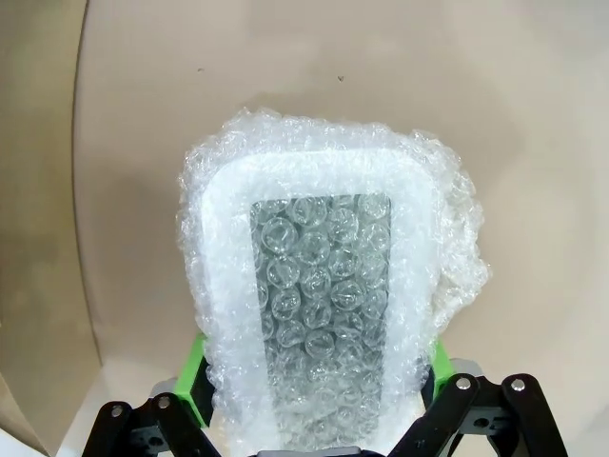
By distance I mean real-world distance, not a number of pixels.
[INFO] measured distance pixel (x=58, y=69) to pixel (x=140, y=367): 0.188 m
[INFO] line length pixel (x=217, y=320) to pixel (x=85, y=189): 0.109 m
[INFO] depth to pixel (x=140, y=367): 0.204 m
